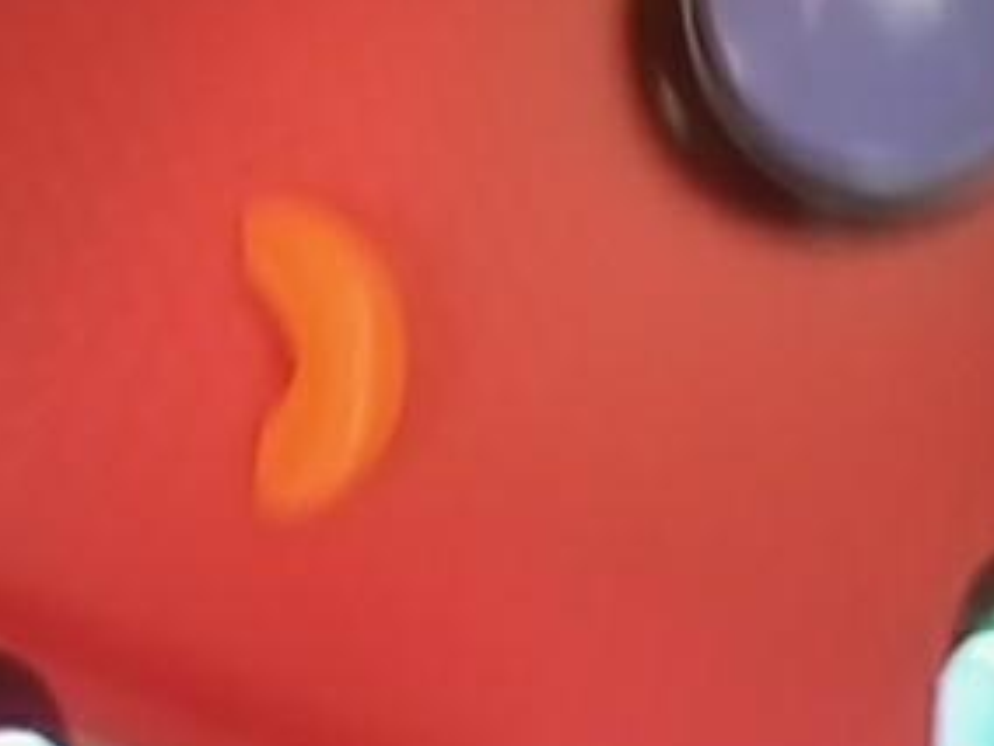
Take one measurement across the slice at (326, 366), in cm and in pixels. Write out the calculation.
Physical size: about 5.9 cm
Edge pixels: (319, 203), (333, 504)
Size in pixels = sqrt((333 - 319)^2 + (504 - 203)^2) = 301 px
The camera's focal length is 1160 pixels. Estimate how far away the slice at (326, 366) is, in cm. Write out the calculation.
Depth = focal length * physical size / size in pixels = 1160 * 5.9 / 301 = 22.7 cm
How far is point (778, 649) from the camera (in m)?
0.24
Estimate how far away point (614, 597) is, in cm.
23.5
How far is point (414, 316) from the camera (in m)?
0.23
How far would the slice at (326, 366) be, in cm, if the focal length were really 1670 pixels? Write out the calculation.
Depth = focal length * physical size / size in pixels = 1670 * 5.9 / 301 = 32.7 cm
